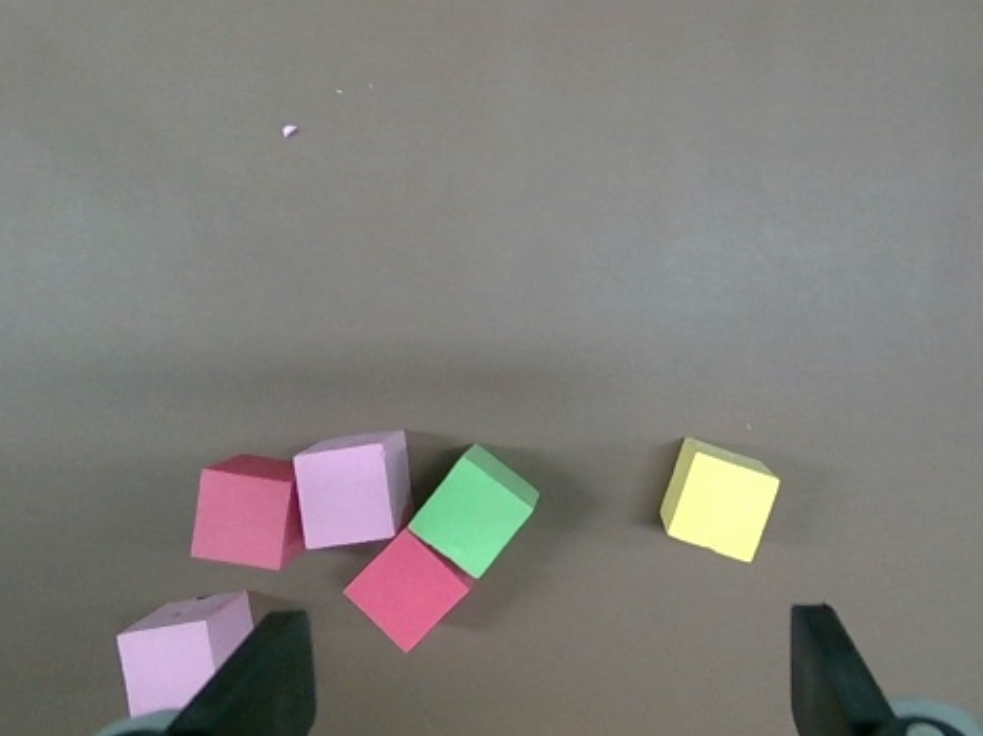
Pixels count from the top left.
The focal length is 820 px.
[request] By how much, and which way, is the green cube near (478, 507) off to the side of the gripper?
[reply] Left 6.9 cm
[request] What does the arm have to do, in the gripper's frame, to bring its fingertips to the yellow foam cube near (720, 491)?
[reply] Right 8.7 cm, then down 9.1 cm, then forward 35.2 cm
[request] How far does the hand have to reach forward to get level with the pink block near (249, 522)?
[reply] 36.0 cm
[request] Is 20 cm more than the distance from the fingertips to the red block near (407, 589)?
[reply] No
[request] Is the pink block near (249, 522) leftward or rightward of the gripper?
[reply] Left
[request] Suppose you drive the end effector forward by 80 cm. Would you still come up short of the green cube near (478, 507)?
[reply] No
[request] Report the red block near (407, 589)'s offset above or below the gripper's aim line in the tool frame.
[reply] Down 15.8 cm
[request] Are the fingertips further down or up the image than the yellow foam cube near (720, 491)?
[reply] Down
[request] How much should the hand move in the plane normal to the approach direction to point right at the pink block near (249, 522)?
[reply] Left 22.1 cm, then down 11.5 cm
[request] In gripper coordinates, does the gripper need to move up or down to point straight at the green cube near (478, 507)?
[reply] Down
